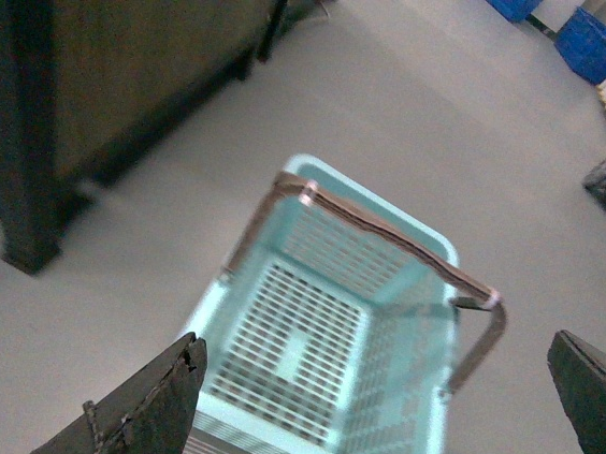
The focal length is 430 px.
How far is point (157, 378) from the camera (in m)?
0.079
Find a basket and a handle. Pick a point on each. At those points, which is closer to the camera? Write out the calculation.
Basket: at (326, 321), depth ≈ 72.1 cm
Handle: at (290, 185), depth ≈ 40.0 cm
Comparison: 40.0 < 72.1
Closer to the camera: handle
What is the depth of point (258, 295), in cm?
69.1
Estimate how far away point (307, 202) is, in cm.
40.2
